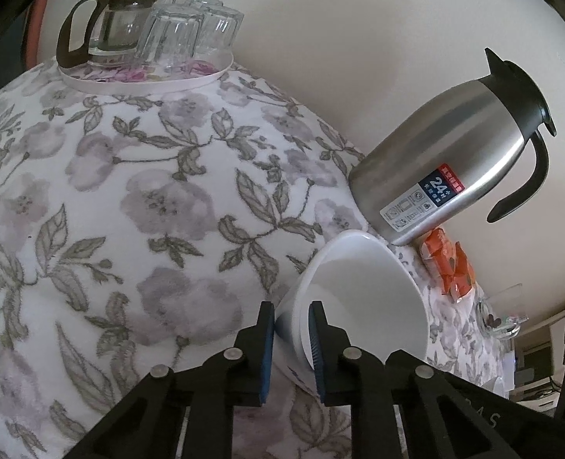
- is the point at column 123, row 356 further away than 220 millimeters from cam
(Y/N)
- N
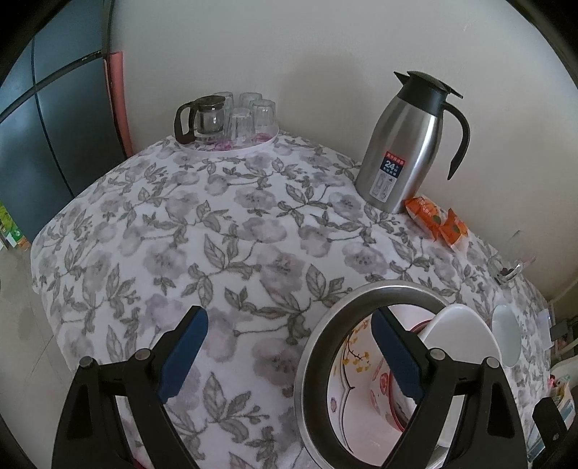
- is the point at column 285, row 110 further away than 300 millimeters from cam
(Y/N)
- Y
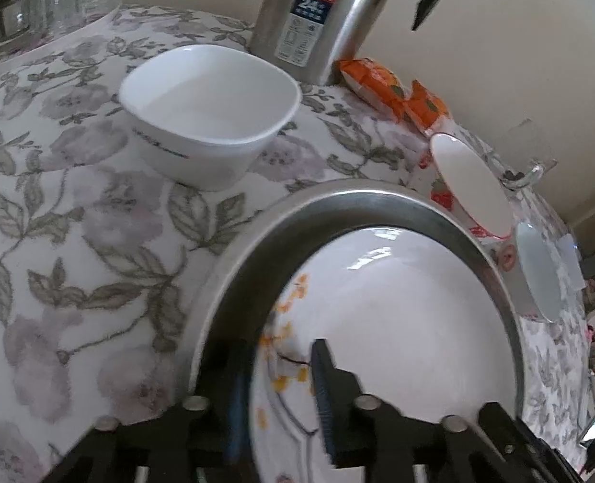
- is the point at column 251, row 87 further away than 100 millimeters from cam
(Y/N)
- Y
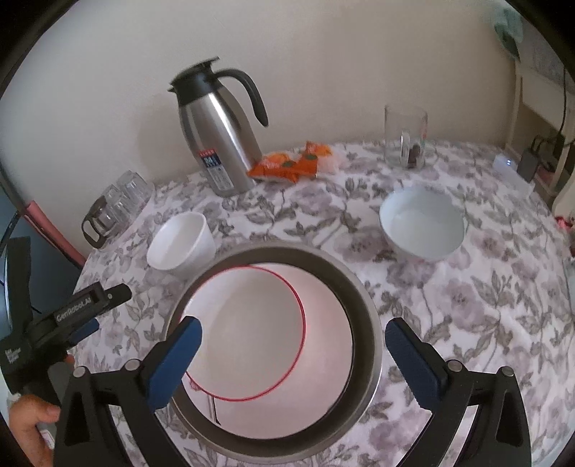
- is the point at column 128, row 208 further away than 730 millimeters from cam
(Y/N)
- N
